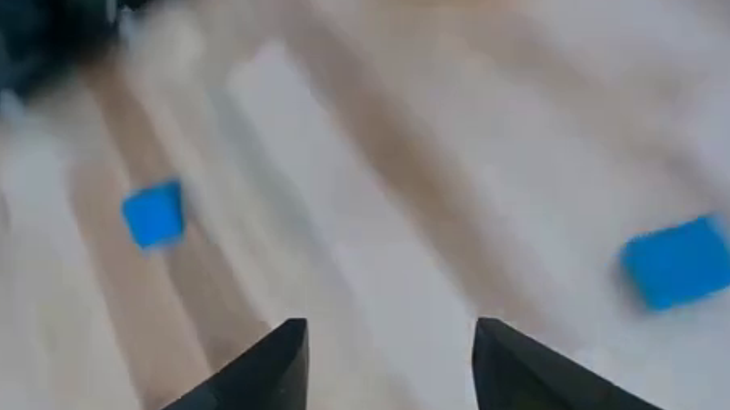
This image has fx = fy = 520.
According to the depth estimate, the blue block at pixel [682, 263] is 8.7 in from the camera.
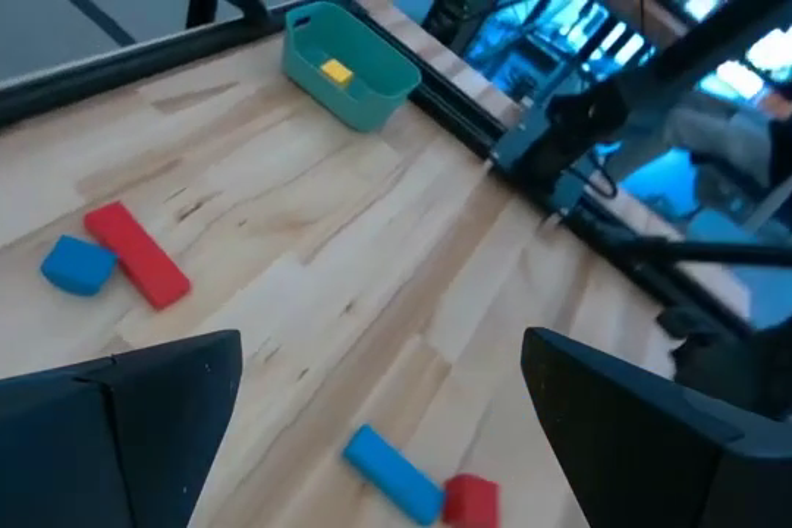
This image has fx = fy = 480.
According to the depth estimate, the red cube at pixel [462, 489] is 13.1 in from the camera.
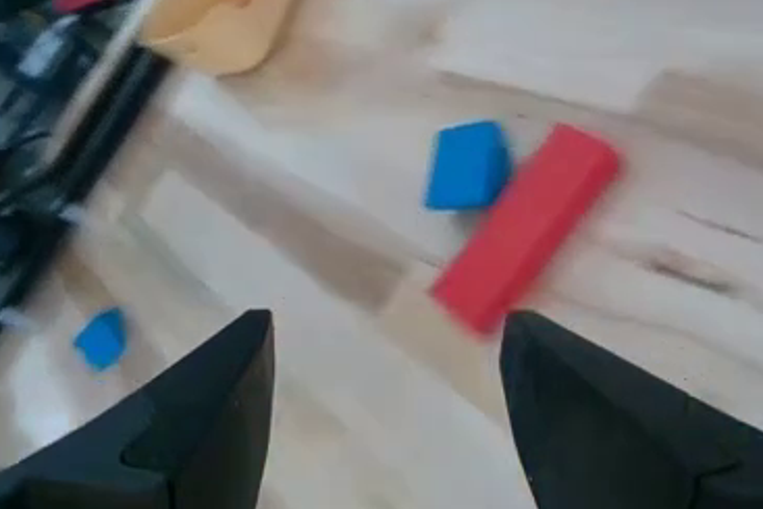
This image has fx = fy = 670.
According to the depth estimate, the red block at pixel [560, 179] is 10.4 in from the camera.
